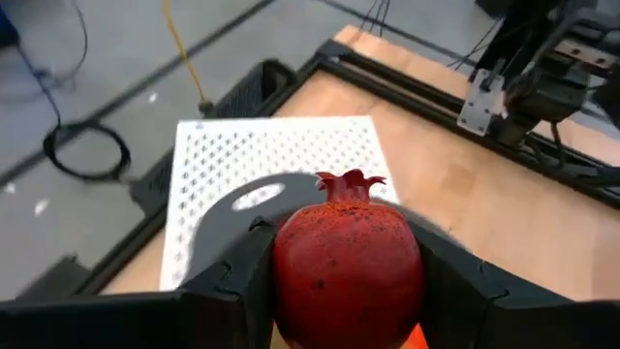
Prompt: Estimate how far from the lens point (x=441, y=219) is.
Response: About 0.460 m

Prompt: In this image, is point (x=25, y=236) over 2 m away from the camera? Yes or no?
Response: No

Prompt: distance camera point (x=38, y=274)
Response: About 1.133 m

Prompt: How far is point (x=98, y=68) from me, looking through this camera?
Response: About 1.748 m

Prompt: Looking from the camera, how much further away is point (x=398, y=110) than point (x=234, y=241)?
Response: About 0.404 m

